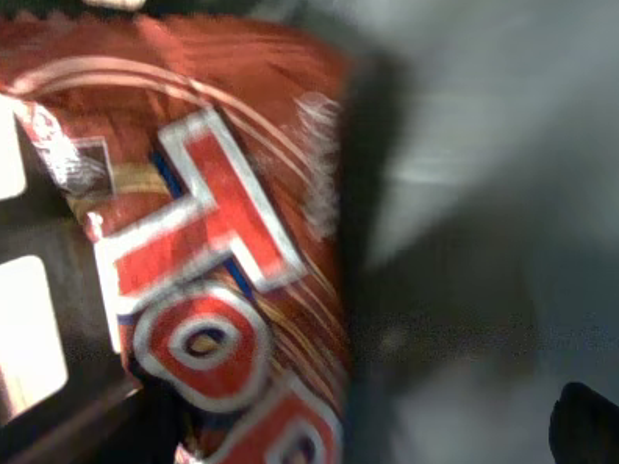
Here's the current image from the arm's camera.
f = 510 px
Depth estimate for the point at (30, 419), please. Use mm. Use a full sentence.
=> The depth of the point at (30, 419) is 88 millimeters.
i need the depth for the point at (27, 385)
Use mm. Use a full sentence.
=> Measured from the camera, the point at (27, 385) is 87 millimeters away.
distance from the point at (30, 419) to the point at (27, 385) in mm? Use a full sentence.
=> The point at (30, 419) and the point at (27, 385) are 6 millimeters apart.
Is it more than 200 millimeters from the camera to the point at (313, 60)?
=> No.
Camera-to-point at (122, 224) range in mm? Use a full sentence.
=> The image puts the point at (122, 224) at a depth of 80 millimeters.
